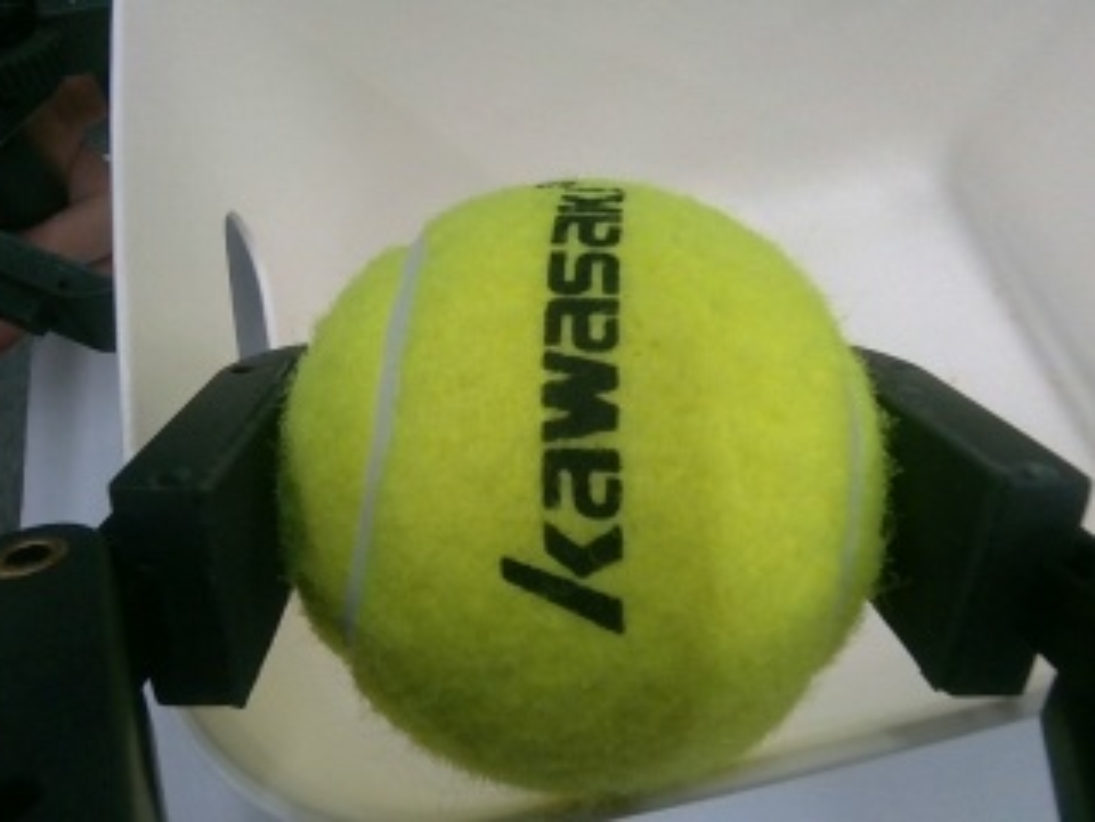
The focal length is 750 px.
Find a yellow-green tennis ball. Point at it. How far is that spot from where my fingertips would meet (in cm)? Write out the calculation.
Where the fingertips would meet: at (567, 454), depth ≈ 11.2 cm
Yellow-green tennis ball: at (583, 443), depth ≈ 6.8 cm
Forward = object depth − fingertip depth = 6.8 − 11.2 = -4.4 cm
Right of the fingertips ≈ -0.2 cm
Down from the fingertips ≈ -0.4 cm
Total distance = √(forward² + right² + down²) = √((-4.4)² + (-0.2)² + (-0.4)²) = 4.4 cm
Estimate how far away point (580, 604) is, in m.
0.07
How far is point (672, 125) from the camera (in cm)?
24.4
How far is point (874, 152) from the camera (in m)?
0.27
